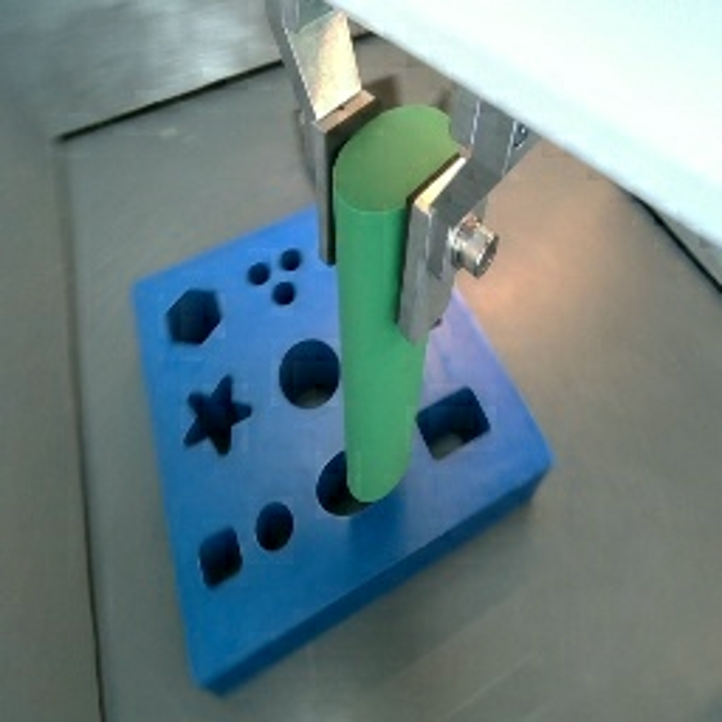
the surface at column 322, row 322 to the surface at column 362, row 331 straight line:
167mm
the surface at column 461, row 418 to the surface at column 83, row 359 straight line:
318mm
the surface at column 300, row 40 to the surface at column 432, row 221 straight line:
51mm
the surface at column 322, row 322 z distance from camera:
325mm
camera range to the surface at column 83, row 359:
378mm
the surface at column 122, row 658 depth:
279mm
